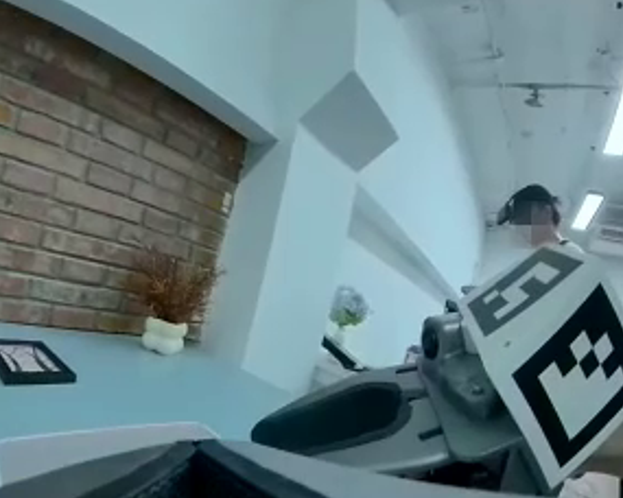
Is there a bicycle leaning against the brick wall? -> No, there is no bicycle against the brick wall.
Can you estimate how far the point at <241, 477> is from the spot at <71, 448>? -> 0.225 metres
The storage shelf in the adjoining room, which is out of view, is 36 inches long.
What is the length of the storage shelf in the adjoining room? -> 36 inches
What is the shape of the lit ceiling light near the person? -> A long rectangle
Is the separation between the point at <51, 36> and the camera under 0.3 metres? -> No
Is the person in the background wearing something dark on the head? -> Yes, it is dark.
